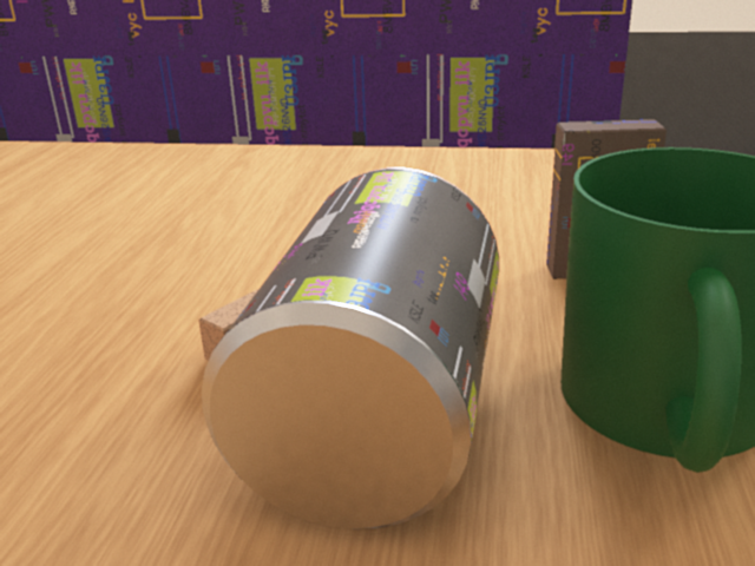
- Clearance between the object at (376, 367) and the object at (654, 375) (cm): 2.4 cm
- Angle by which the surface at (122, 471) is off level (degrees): 0 deg
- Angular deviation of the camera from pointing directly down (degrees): 63 deg
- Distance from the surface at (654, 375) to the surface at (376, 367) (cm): 9.5 cm
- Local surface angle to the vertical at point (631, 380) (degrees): 2 deg
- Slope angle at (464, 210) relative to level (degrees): 42 deg
